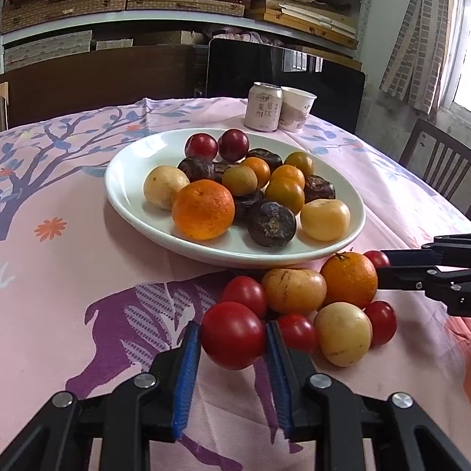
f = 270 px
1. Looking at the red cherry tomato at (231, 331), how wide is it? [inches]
It measures about 1.2 inches.
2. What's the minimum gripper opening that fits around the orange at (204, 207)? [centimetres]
roughly 4.6 centimetres
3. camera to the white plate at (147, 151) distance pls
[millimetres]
284 millimetres or so.
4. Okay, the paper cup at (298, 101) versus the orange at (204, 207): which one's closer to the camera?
The orange is closer.
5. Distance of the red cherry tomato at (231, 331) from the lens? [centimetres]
Close to 11.1 centimetres.
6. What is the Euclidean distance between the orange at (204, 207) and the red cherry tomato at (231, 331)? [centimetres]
Approximately 10.5 centimetres.
